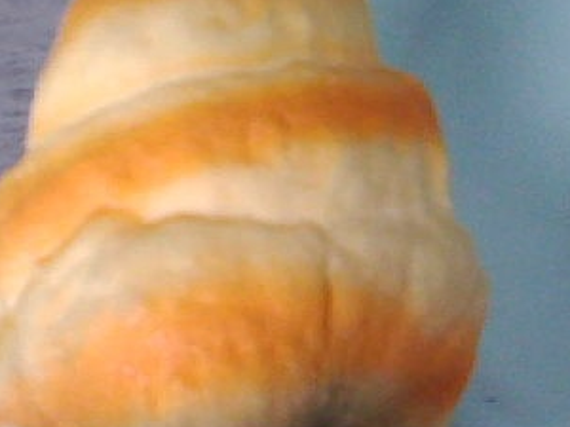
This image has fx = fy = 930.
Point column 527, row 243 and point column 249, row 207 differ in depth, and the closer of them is point column 249, row 207.
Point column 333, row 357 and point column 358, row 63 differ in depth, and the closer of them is point column 333, row 357.
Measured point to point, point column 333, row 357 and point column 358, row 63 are 4.2 cm apart.
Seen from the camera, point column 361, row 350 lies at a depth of 10.9 cm.
